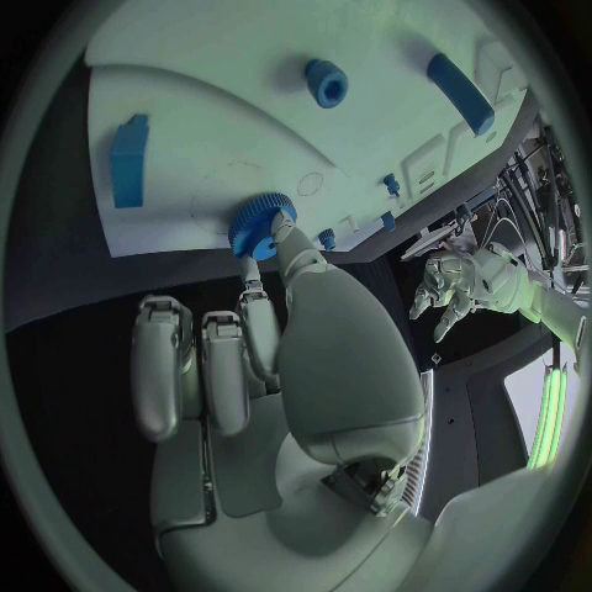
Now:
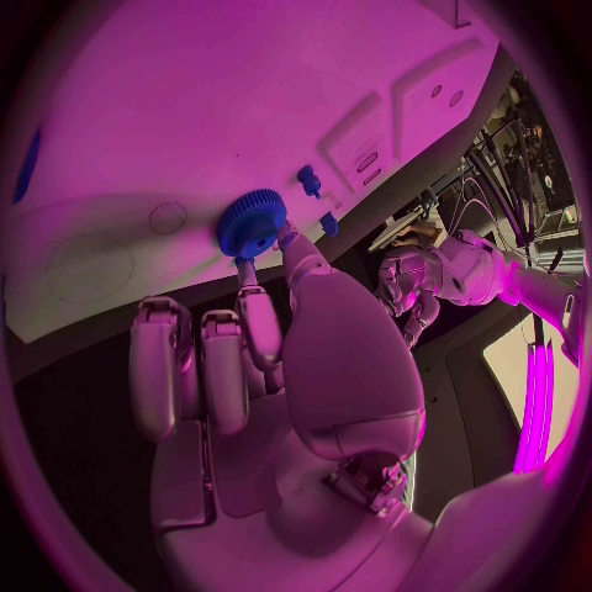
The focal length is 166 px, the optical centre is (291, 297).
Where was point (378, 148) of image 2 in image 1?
[435, 169]
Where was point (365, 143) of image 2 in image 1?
[429, 165]
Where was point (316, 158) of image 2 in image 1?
[398, 170]
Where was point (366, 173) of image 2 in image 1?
[424, 185]
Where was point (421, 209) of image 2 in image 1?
[455, 223]
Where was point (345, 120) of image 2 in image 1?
[421, 149]
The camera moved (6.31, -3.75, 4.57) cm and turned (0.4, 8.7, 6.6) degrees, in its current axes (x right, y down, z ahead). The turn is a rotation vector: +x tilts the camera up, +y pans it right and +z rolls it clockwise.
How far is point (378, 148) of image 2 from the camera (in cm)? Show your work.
In image 1: (435, 169)
Lens distortion: too large to triangulate
Depth by eye ≈ 11.9 cm
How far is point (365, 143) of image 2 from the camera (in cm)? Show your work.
In image 1: (429, 165)
Lens distortion: too large to triangulate
Depth by eye ≈ 10.7 cm
